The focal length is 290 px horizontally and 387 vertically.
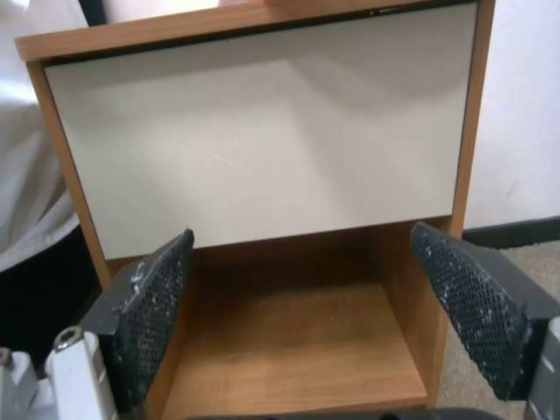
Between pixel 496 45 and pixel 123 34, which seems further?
pixel 496 45

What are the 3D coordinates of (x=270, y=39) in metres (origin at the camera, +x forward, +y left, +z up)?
(0.238, 0.007, 0.110)

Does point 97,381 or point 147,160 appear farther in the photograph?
point 147,160

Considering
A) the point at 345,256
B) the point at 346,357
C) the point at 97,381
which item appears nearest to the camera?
the point at 97,381

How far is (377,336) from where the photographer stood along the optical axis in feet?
1.547

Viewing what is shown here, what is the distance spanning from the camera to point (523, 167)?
0.637 meters

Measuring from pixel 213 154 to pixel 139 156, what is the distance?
7.1 cm

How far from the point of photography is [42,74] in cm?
24.4

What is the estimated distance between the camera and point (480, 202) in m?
0.664

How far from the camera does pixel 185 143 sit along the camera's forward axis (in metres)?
0.268

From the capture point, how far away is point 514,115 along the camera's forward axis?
59.8cm

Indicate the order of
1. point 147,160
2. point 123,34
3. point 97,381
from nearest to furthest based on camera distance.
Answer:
1. point 97,381
2. point 123,34
3. point 147,160

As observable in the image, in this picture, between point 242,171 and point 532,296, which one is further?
point 242,171

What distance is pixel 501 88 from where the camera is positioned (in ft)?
1.901

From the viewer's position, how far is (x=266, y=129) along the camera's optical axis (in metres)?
0.264

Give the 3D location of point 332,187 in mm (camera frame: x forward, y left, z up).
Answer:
(284, -53, 20)

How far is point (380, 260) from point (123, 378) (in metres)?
0.540

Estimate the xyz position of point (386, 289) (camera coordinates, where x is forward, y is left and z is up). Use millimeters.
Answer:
(533, -201, -105)

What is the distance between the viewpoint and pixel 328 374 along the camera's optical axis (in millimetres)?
434

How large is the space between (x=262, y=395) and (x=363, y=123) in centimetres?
32.6

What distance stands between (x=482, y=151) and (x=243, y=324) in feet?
1.915

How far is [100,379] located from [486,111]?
2.419ft

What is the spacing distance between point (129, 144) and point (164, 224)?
2.65 inches
